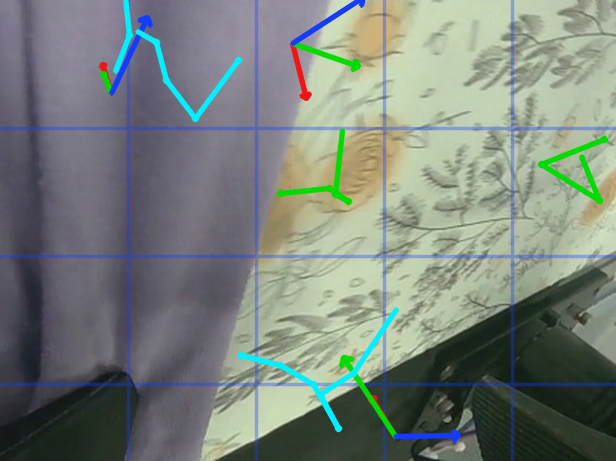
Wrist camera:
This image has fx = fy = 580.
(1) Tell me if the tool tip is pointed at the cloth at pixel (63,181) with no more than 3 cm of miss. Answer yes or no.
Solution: No.
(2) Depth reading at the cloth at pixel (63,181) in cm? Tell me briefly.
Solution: About 10.3 cm from the camera.
